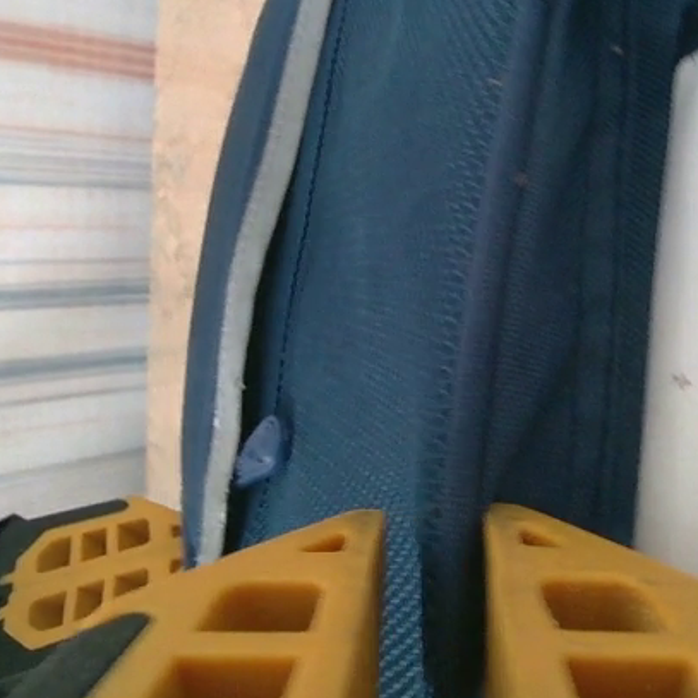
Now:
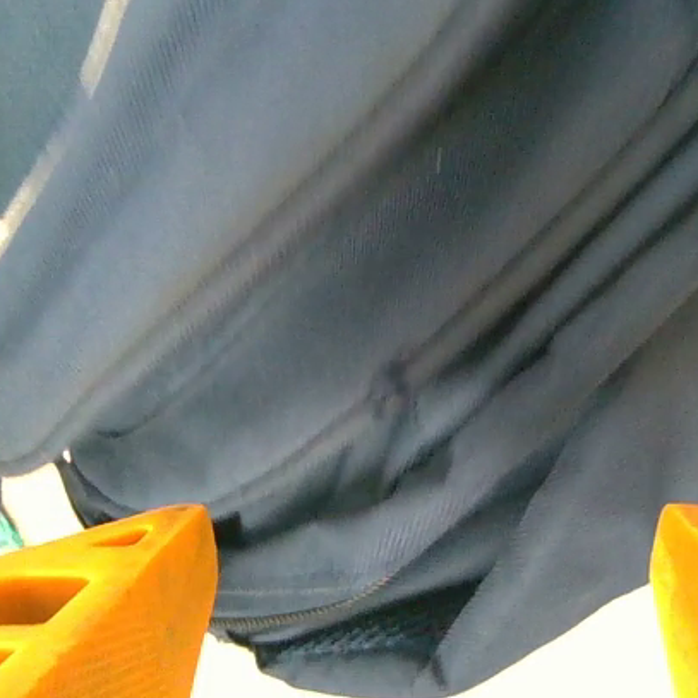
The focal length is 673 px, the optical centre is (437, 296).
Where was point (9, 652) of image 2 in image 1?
on the gripper
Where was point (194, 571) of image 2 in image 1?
on the gripper
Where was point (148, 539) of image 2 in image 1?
on the gripper
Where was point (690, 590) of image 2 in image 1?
on the gripper
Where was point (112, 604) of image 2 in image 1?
on the gripper
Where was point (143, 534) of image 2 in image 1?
on the gripper
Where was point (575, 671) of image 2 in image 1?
out of view
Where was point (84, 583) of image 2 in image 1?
on the gripper
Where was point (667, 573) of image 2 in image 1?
on the gripper
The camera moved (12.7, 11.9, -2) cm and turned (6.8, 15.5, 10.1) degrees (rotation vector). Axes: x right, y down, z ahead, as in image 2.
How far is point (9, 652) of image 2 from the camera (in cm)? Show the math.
In image 1: it moves with the camera, so can't triangulate
Depth ~ 5.9 cm
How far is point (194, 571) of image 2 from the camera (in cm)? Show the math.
In image 1: it moves with the camera, so can't triangulate
Depth ~ 8.8 cm
